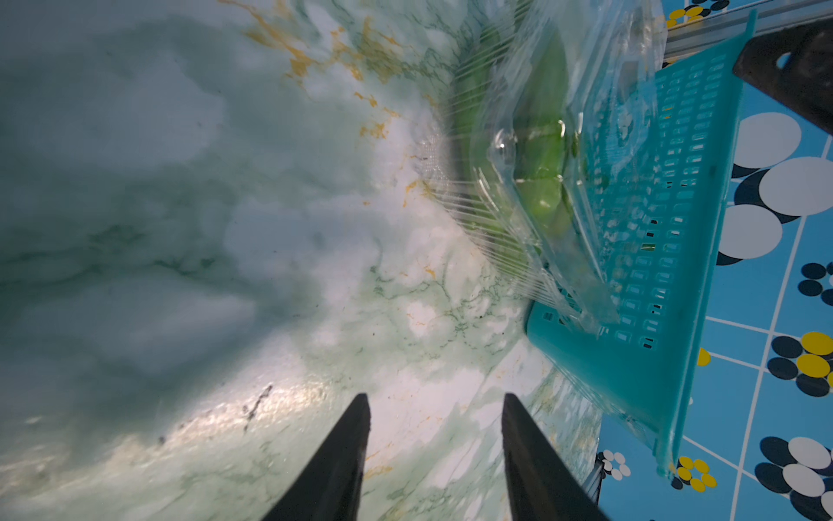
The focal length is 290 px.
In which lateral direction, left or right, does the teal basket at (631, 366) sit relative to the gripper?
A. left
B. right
B.
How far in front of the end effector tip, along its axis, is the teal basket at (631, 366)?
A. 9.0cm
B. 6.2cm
B.
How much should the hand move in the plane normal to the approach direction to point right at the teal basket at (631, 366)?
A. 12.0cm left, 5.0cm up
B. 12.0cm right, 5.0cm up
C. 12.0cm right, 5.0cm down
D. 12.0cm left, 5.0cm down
C.
